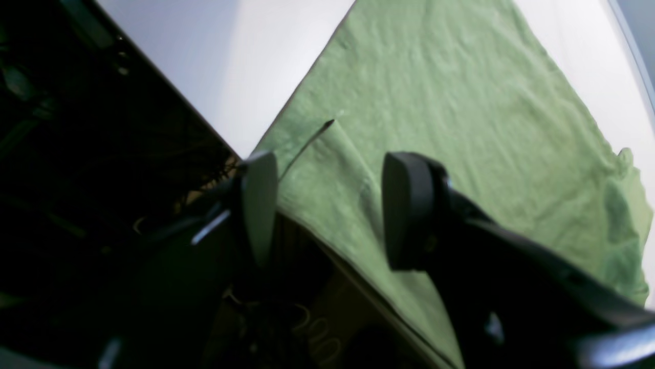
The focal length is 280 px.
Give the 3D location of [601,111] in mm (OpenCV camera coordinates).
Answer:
(396, -111, 404)

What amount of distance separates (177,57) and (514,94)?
34.1 centimetres

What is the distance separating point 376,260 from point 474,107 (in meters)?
0.193

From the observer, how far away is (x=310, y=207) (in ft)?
0.669

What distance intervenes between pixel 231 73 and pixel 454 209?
0.176 meters

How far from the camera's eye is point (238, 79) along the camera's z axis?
19.2 centimetres

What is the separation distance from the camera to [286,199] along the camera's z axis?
0.644 feet

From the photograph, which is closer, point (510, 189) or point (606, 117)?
point (510, 189)

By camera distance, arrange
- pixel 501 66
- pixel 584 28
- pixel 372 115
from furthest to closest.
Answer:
pixel 584 28 → pixel 501 66 → pixel 372 115

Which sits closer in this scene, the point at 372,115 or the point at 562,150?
the point at 372,115

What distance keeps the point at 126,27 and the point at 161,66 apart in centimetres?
2.9

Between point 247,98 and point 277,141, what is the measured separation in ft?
0.116

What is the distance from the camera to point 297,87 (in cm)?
21.0

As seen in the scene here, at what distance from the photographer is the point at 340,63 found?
22.8 cm

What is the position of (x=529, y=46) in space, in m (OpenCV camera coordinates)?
(0.246, -0.176, 0.344)

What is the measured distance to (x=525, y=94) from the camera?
329 mm

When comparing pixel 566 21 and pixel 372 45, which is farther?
pixel 566 21

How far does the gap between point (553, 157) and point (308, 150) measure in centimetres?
31.9

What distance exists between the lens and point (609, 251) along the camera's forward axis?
36.8cm

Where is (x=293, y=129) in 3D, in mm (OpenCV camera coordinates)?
(-29, -42, 204)

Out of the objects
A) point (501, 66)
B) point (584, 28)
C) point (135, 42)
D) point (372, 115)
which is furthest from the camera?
point (584, 28)

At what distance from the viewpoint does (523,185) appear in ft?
1.016

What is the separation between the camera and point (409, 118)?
25.2 centimetres
